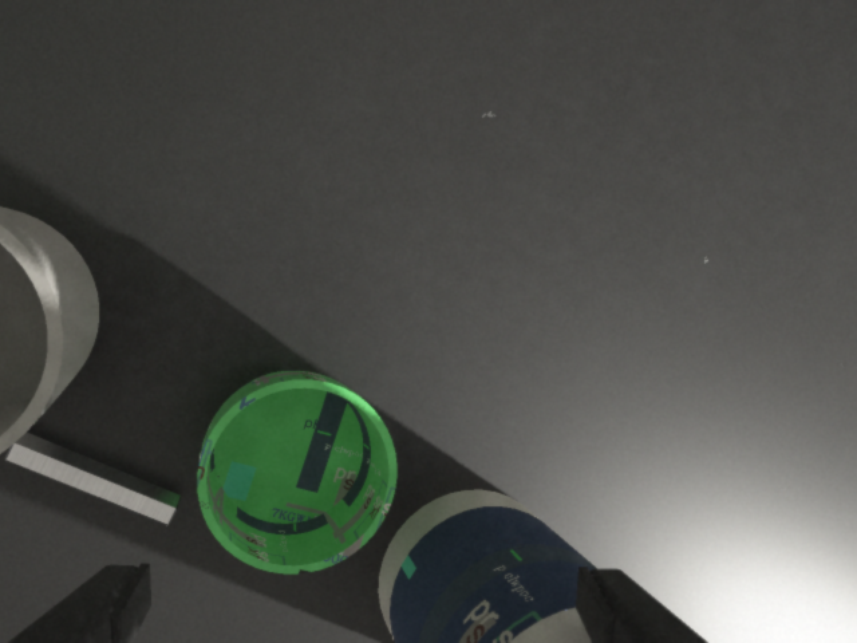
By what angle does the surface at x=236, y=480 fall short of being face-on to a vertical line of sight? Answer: 0°
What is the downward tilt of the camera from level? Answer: 72°
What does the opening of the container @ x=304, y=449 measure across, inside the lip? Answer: 4.6 cm
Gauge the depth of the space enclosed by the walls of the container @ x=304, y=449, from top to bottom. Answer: 2.4 cm
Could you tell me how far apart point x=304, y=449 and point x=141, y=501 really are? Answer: 4.6 cm
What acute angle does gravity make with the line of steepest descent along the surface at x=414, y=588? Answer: 0°
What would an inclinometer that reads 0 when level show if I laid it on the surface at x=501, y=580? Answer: 90°
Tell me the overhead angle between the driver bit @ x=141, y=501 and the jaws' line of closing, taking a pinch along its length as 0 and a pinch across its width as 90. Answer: 27°
